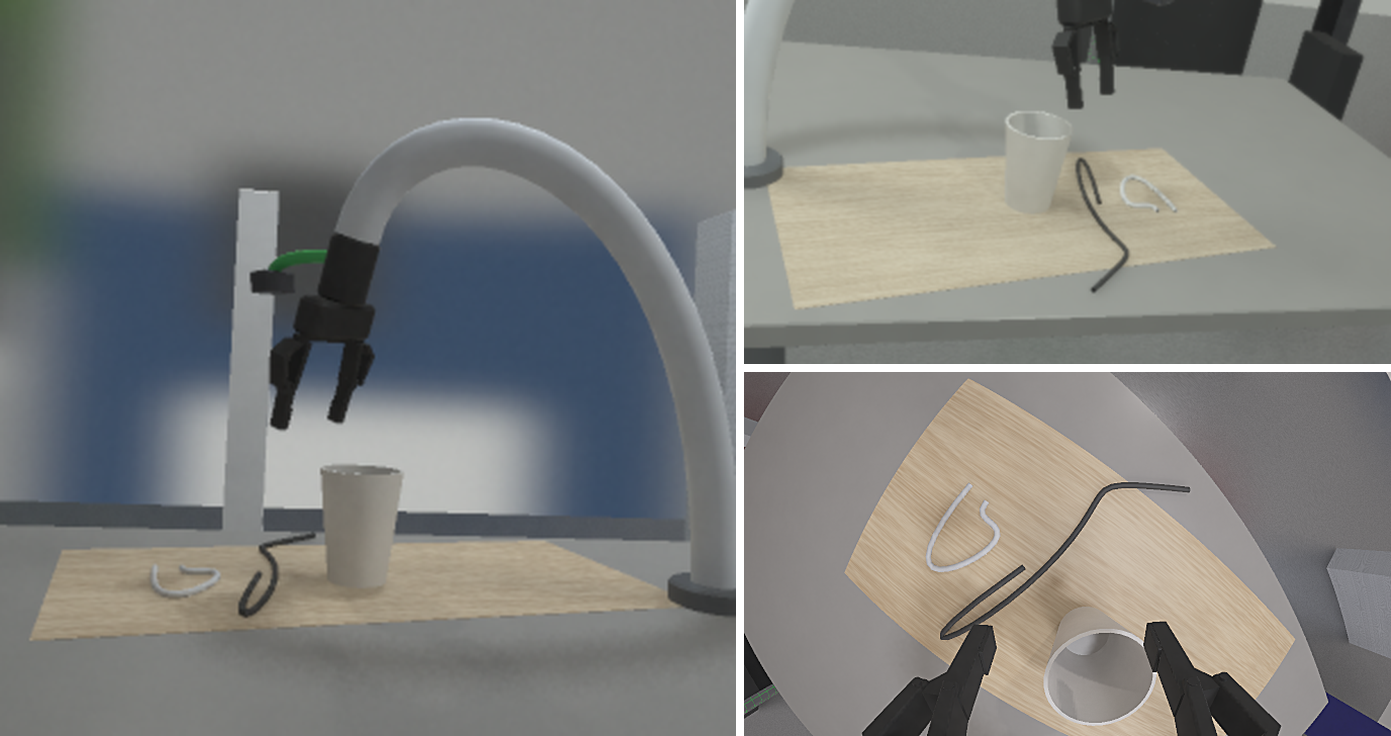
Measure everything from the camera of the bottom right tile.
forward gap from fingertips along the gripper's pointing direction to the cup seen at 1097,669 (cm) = 9.2
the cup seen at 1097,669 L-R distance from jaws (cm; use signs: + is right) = +3.0
